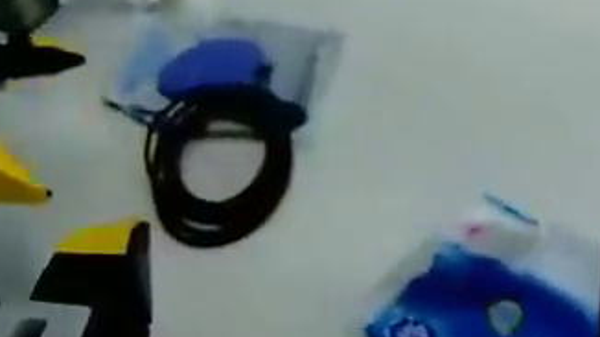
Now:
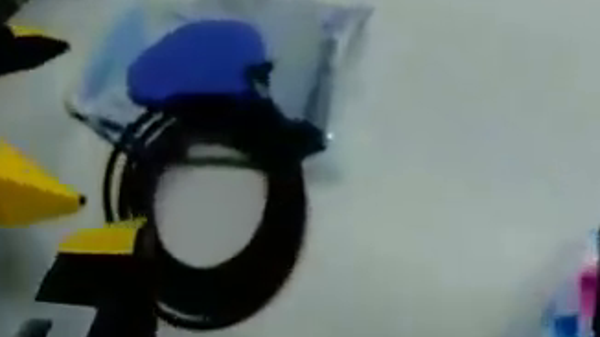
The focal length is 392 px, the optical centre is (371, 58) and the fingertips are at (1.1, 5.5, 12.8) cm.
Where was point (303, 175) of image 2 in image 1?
[291, 143]
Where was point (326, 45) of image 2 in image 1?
[311, 58]
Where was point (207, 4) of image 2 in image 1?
[220, 27]
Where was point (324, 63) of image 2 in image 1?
[309, 71]
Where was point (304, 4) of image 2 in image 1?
[297, 30]
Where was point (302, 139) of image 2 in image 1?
[292, 117]
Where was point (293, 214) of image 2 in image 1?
[282, 169]
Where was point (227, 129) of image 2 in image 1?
[237, 111]
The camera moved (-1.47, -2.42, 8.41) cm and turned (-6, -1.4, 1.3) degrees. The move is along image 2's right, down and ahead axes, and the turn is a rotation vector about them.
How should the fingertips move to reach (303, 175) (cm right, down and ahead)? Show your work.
Same point in image 1: (291, 143)
Lens distortion: small
Corrected for the turn = (291, 143) rotated by (6, 1.4, -1.3) degrees = (304, 102)
Shift in y = 102 - 175 = -73 px
Pixels from centre = 102 - 58 = 44 px
Depth = (focal length · move down - pixels from centre · move ahead) / shift = (392 · (-2.42) - 44 · 8.41) / (-73) = (-948.64 - 370.04) / (-73) = -1318.68 / (-73) = 18.1 cm
Right of the camera ≈ -3.3 cm
Down from the camera ≈ 5.7 cm
From the fingertips = (right, down, depth) - fingertips = (-3.3, 5.7, 18.1) - (1.1, 5.5, 12.8) = (-4.4, 0.2, 5.3) cm
Between the fingers? no
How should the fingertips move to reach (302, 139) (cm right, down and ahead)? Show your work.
Same point in image 1: (292, 117)
Lens distortion: small
Corrected for the turn = (292, 117) rotated by (6, 1.4, -1.3) degrees = (304, 77)
Shift in y = 77 - 139 = -62 px
Pixels from centre = 77 - 58 = 19 px
Depth = (focal length · move down - pixels from centre · move ahead) / shift = (392 · (-2.42) - 19 · 8.41) / (-62) = (-948.64 - 159.79) / (-62) = -1108.43 / (-62) = 17.9 cm
Right of the camera = (x - centre x) · depth / focal length = (302 - 371) · 17.9 / 392 = -3.2 cm
Down from the camera = (y - centre y) · depth / focal length = (139 - 58) · 17.9 / 392 = 3.7 cm
From the fingertips = (right, down, depth) - fingertips = (-3.2, 3.7, 17.9) - (1.1, 5.5, 12.8) = (-4.3, -1.8, 5.1) cm
Between the fingers? no
